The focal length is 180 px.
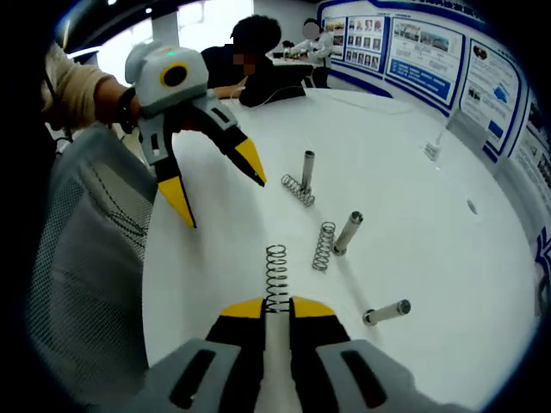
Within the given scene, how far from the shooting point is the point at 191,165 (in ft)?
0.90

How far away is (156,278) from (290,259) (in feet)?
0.49

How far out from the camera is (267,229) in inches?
7.83

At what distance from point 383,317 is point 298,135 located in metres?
0.33

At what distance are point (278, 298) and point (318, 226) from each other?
0.299 ft

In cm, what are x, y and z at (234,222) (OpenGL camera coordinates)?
(-5.1, -1.1, -20.4)

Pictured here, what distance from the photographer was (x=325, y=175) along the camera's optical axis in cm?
25.7

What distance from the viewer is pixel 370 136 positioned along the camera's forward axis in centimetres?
35.0

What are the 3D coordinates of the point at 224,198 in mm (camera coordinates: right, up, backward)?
(-70, 19, -227)

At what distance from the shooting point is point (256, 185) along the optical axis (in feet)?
0.79

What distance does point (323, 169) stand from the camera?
0.26m

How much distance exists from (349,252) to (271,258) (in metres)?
0.08

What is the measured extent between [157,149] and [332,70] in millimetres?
4174

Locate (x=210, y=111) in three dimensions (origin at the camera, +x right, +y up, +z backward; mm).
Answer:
(-72, 107, -160)

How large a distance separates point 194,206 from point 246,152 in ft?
0.35

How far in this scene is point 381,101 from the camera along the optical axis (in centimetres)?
59.2

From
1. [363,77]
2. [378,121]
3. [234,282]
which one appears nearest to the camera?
[234,282]

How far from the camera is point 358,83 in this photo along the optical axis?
7.680 feet

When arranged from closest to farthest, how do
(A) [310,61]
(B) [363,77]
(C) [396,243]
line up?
(C) [396,243] → (A) [310,61] → (B) [363,77]

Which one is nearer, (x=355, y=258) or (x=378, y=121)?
(x=355, y=258)

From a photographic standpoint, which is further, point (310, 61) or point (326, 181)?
point (310, 61)

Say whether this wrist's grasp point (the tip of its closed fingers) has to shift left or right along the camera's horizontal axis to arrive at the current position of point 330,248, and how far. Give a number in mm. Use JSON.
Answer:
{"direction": "right", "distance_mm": 50}

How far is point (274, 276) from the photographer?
0.16 m

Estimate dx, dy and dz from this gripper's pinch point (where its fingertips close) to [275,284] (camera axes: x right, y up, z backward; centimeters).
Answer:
(-0.7, -0.5, -3.5)

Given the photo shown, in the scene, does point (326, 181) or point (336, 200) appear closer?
point (336, 200)

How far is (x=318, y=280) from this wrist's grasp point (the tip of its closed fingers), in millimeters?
51

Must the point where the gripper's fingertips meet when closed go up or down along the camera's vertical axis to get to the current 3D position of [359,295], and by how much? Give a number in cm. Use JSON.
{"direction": "down", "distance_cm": 1.9}
